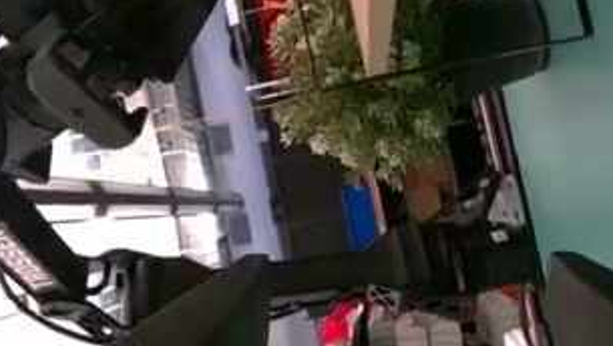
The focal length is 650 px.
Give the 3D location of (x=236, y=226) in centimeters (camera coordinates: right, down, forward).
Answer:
(-49.3, 37.8, 466.8)

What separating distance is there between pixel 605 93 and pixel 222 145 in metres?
4.356

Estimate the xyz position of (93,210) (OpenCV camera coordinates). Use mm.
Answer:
(-1011, 177, 3162)

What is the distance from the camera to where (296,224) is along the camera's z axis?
4553 mm

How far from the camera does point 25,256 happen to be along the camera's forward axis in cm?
50.5

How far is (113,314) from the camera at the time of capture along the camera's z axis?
0.585m

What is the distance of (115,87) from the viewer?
1.071 feet

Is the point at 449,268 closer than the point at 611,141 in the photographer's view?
No

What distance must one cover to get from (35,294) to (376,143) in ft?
1.002

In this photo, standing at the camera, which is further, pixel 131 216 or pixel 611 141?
pixel 131 216

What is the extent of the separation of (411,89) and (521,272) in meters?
0.265

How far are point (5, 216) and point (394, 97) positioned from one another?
0.932ft

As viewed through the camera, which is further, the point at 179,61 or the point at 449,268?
the point at 449,268

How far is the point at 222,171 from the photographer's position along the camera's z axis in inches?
184.30

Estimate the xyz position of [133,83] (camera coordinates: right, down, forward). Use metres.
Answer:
(-0.088, -0.046, 0.338)

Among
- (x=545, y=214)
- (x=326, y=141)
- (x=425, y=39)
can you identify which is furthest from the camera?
(x=545, y=214)

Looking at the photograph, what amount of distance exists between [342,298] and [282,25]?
0.278m

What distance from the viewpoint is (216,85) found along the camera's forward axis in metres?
4.693

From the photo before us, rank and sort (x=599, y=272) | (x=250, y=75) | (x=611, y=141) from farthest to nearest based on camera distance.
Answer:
(x=250, y=75), (x=611, y=141), (x=599, y=272)

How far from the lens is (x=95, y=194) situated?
10.422 feet

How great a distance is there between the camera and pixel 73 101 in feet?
1.036

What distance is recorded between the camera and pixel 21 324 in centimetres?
349.7

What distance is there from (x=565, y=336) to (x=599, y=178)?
0.381 meters
